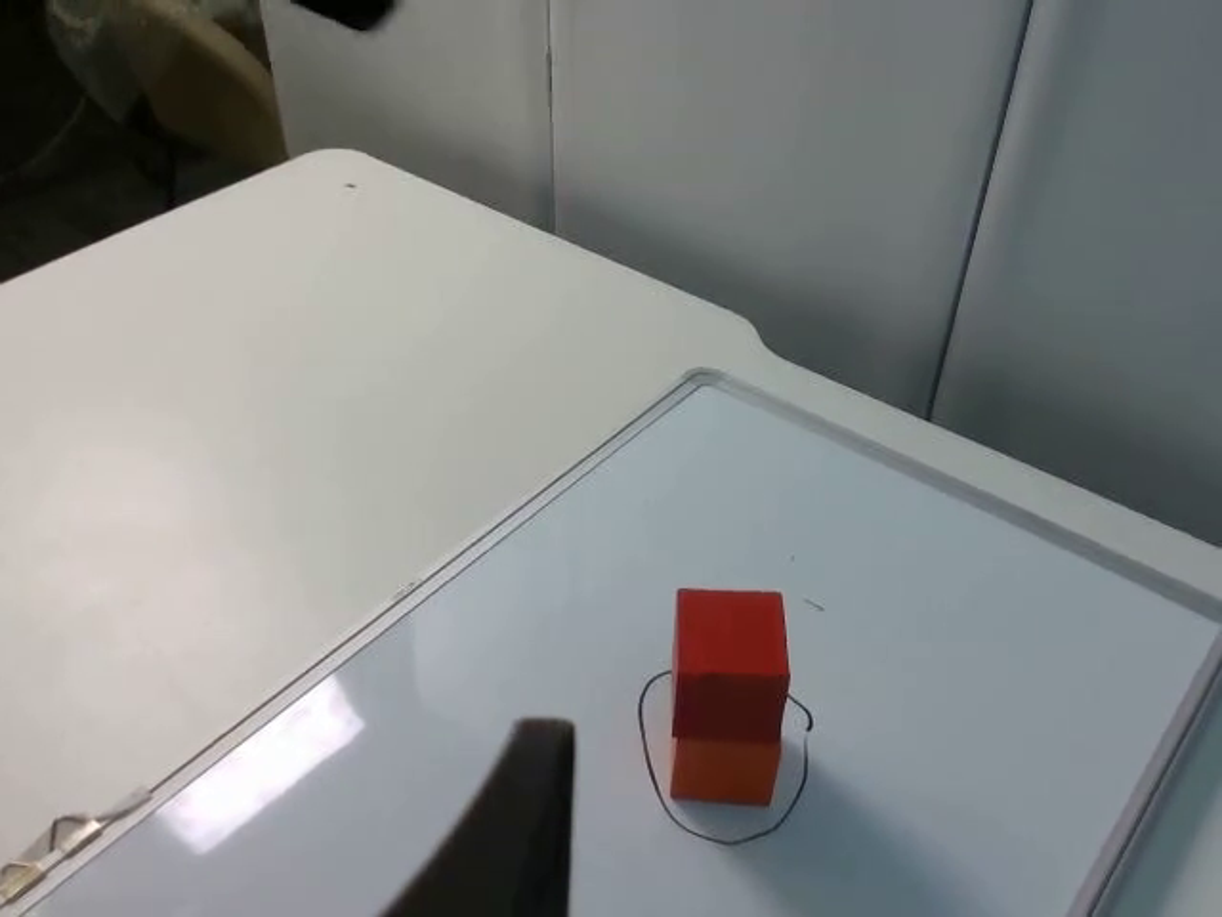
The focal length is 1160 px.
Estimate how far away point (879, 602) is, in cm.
67.2
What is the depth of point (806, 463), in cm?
76.7
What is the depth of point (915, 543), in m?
0.710
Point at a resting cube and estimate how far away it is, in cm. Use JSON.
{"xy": [732, 658], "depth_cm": 50.9}
